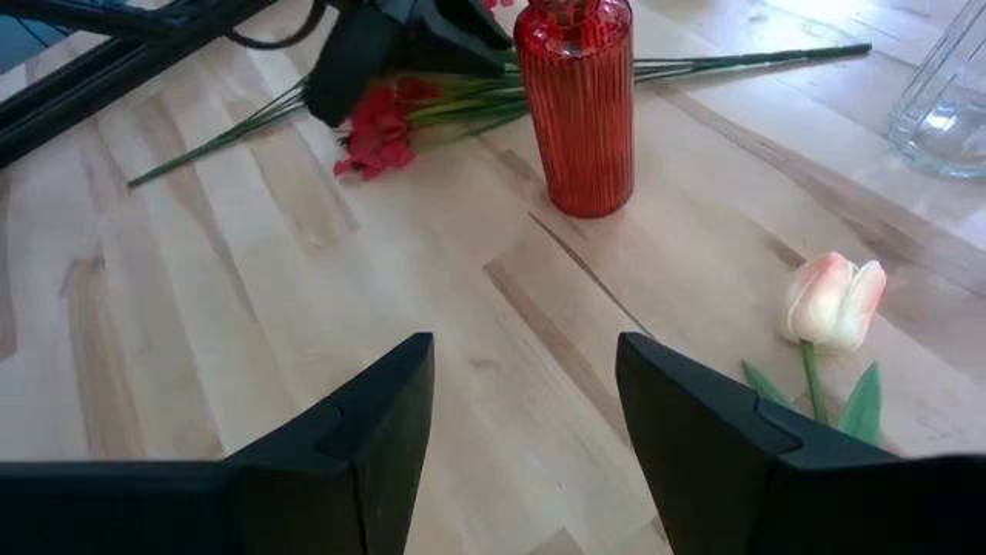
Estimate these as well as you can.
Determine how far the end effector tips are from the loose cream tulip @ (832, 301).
16.6cm
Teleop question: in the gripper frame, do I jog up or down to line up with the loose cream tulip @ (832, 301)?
down
